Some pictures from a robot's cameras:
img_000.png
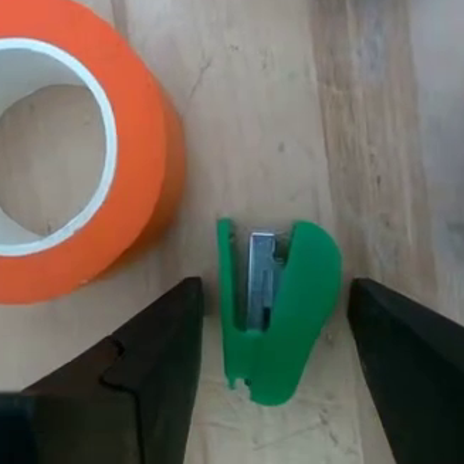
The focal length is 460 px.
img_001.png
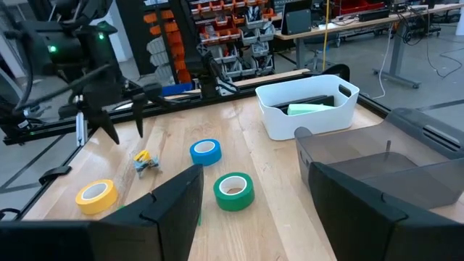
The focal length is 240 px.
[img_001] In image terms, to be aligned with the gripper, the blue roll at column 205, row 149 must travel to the right.
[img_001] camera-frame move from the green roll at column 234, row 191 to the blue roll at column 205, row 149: 5.8 cm left, 5.6 cm up and 12.2 cm forward
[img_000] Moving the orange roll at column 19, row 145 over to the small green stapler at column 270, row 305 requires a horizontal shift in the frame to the right.
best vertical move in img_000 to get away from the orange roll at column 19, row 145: down
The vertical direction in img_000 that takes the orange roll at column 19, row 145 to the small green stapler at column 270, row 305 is down.
